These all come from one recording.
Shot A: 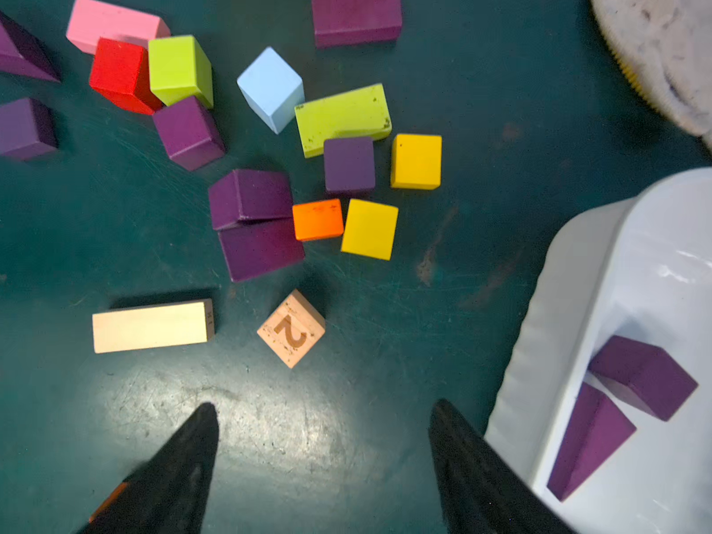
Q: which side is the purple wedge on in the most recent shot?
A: right
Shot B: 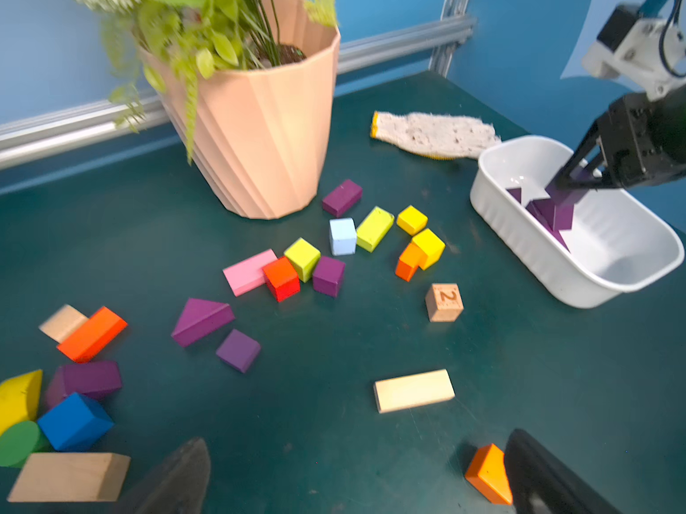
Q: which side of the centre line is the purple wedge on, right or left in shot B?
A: left
